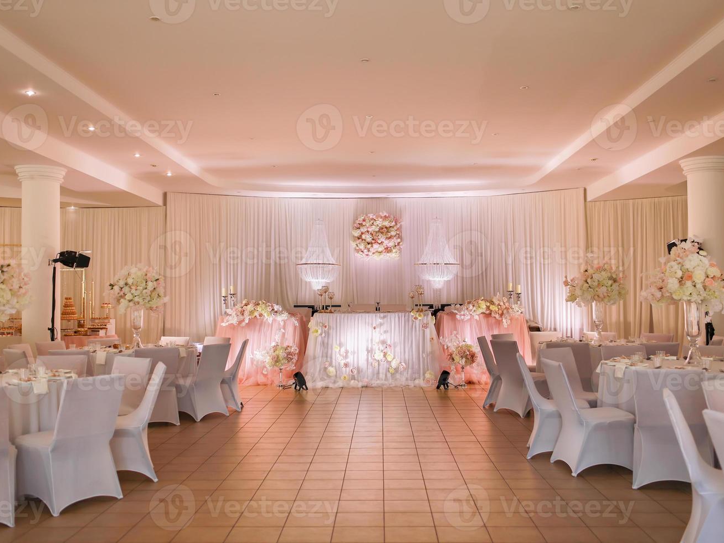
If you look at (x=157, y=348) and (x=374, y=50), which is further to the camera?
(x=157, y=348)

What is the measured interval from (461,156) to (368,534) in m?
7.23

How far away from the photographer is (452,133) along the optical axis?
27.7ft

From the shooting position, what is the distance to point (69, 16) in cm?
473

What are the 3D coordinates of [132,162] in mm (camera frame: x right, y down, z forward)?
(-3458, -1641, 9321)

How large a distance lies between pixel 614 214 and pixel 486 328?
3736 mm

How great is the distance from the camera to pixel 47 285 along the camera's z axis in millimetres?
8323

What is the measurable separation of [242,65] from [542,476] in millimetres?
4495

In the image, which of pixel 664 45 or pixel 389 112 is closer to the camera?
pixel 664 45

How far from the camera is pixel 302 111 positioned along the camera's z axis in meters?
7.39

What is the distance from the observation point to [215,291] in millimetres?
12207

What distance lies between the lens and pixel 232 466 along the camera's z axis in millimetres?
5367

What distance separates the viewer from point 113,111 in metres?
7.09

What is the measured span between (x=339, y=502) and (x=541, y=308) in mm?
8566

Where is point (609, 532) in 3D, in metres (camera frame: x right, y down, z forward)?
(1.51, 1.60, 3.81)

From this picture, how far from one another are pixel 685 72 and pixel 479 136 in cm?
319

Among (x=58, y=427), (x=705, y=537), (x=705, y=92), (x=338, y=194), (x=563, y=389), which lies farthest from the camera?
(x=338, y=194)

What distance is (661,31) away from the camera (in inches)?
202

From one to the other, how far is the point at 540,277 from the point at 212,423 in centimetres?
743

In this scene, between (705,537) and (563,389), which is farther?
(563,389)

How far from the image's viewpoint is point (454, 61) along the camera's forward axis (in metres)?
5.82

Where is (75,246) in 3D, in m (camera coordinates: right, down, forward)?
(-5.79, -0.50, 12.45)

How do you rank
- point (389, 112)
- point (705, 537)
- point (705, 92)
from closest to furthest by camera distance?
point (705, 537), point (705, 92), point (389, 112)
